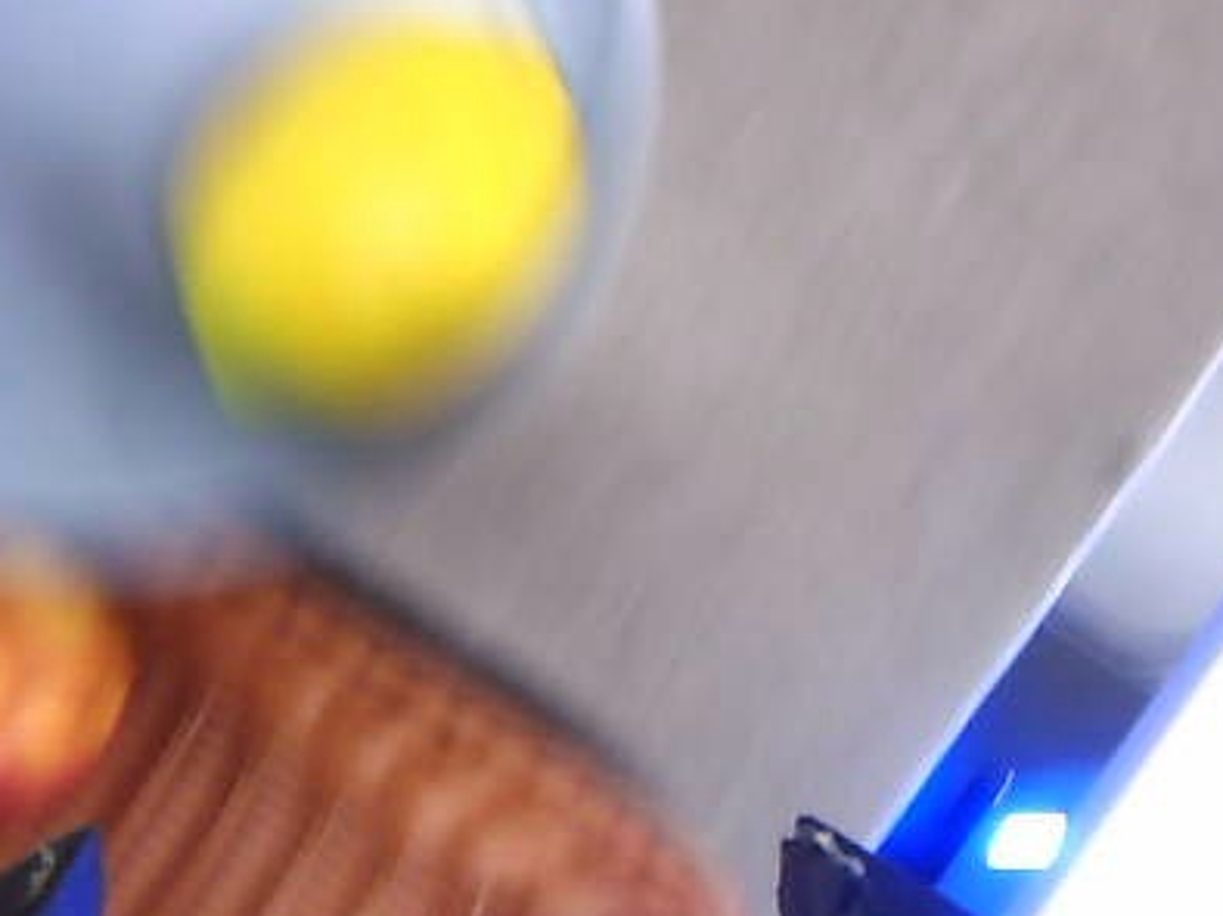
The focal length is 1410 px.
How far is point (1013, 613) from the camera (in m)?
0.36
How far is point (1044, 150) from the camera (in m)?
0.37
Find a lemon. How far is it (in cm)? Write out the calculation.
Location: (377, 197)
Edge pixels: (375, 17), (375, 430)
Apparent size = 430 - 17 = 413 px
Physical size ≈ 7.1 cm
Depth = focal length * physical size / apparent size = 1410 * 7.1 / 413 = 24.2 cm
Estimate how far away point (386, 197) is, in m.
0.23
